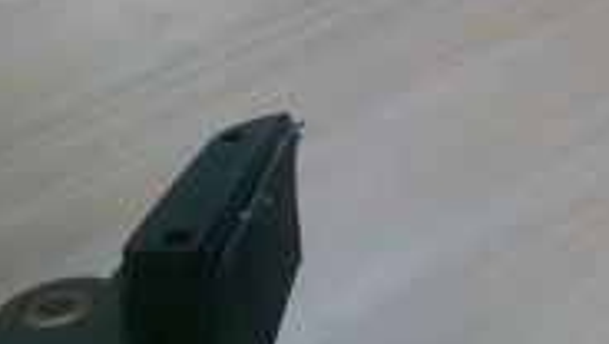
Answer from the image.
camera to point (349, 97) distance pls
Report lengths in centimeters. Just the number.
18.6

Which object, point (177, 1) or point (491, 266), has more distance to the camera?
point (177, 1)

From this vantage point, how far off is point (38, 160) in centimeters? Just the number.
17.1

What's the camera depth reading for point (557, 339) in centimeters? Just the number.
15.6

